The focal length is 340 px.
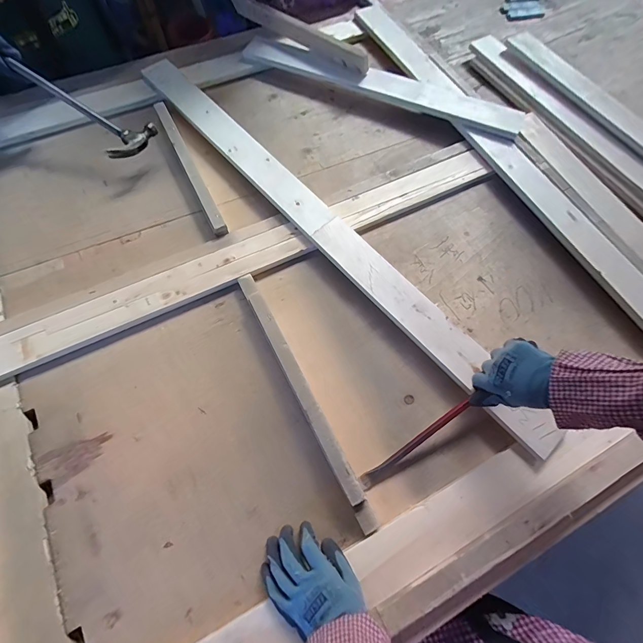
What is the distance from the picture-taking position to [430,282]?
0.638 meters

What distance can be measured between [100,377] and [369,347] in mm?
449

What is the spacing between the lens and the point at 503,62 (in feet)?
2.793

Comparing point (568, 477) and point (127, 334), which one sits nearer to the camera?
point (568, 477)

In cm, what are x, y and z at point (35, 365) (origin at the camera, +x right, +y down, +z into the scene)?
(-45.6, 7.0, 54.3)

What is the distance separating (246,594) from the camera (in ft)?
1.475

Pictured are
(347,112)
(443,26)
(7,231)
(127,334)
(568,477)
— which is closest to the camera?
(568,477)

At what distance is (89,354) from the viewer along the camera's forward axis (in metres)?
0.572

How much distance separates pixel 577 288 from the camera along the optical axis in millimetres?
632

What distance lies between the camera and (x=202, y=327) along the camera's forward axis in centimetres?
58.6

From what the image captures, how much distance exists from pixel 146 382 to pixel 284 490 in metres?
0.281

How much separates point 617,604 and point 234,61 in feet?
6.286

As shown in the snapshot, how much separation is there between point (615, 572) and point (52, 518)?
5.006 feet

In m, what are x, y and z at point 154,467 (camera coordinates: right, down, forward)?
(-0.247, 0.217, 0.504)

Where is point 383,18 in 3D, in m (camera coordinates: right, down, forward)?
(0.162, -0.792, 0.890)

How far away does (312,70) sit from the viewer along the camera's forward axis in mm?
830

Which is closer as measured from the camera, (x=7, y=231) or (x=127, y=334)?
(x=127, y=334)

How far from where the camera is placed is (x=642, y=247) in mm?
690

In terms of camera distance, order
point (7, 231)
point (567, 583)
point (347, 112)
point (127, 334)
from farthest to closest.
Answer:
1. point (567, 583)
2. point (347, 112)
3. point (7, 231)
4. point (127, 334)

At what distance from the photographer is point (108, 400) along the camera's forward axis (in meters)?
0.544

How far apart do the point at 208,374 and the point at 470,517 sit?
17.49 inches

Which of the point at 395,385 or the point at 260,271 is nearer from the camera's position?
the point at 395,385

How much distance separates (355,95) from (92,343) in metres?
0.777
